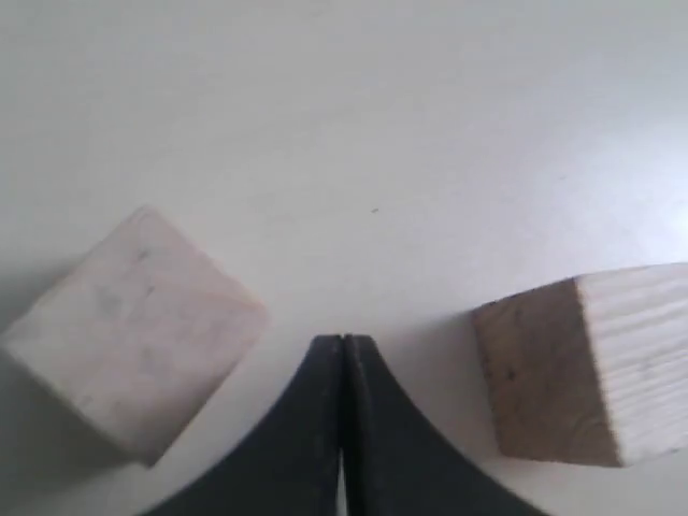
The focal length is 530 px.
Input: i need the depth for pixel (253,111)
Answer in a sentence.
Output: The estimated depth of pixel (253,111) from the camera is 18.0 cm.
Input: i need the depth for pixel (140,397)
Answer in a sentence.
Output: The estimated depth of pixel (140,397) from the camera is 9.4 cm.
Input: i need the depth for pixel (654,478)
Answer in a sentence.
Output: The estimated depth of pixel (654,478) from the camera is 19.7 cm.
Input: i need the depth for pixel (70,217)
Answer in a sentence.
Output: The estimated depth of pixel (70,217) from the camera is 14.9 cm.
Input: i need the depth for pixel (484,374)
Answer in a sentence.
Output: The estimated depth of pixel (484,374) from the camera is 18.2 cm.
